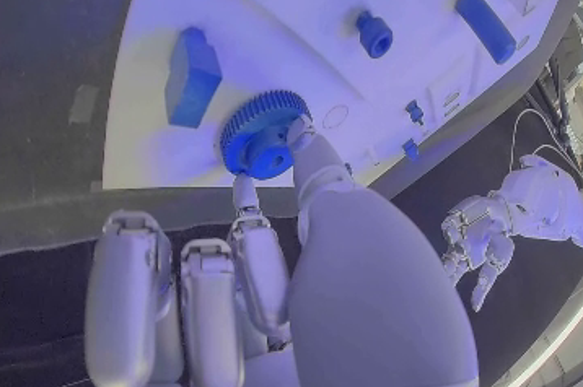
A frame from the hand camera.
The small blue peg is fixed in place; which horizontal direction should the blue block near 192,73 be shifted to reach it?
right
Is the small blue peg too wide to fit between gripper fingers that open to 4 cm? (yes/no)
no
